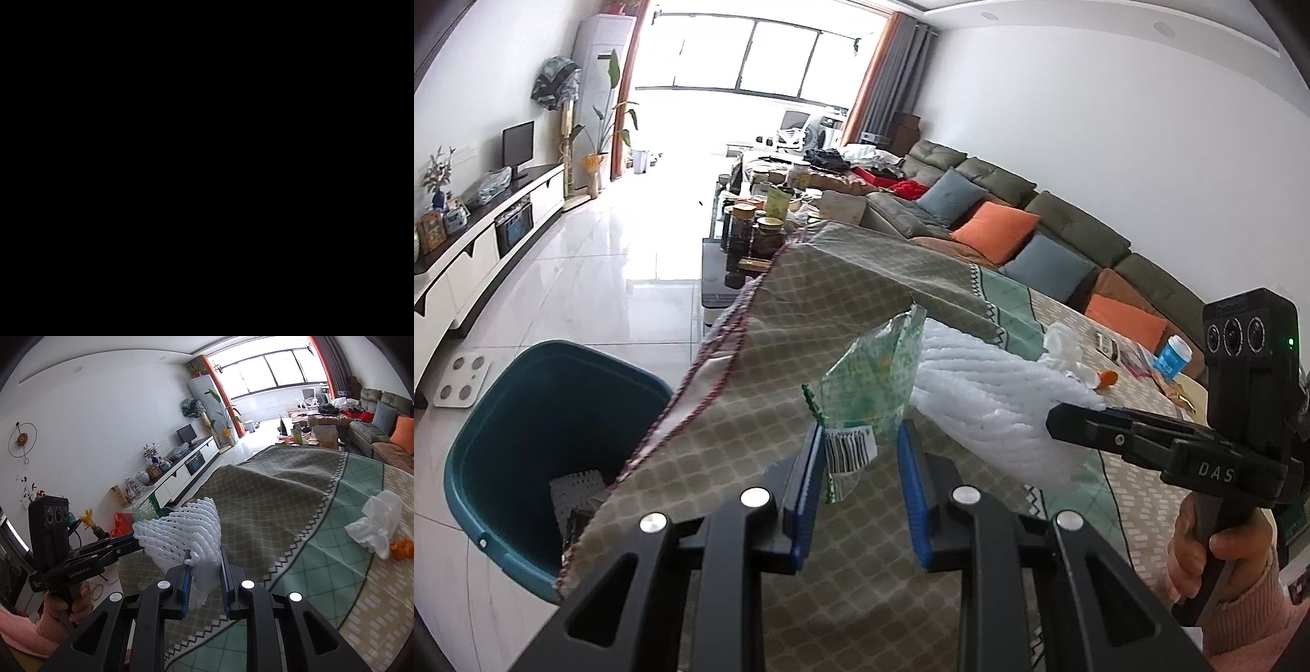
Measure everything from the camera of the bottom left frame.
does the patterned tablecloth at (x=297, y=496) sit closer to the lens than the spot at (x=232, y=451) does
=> yes
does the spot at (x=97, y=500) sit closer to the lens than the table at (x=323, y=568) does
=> no
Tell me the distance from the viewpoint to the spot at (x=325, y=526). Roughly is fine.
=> 15cm
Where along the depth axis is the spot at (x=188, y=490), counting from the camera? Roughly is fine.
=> 217cm
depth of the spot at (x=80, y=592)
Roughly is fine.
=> 14cm
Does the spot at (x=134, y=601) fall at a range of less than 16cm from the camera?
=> yes
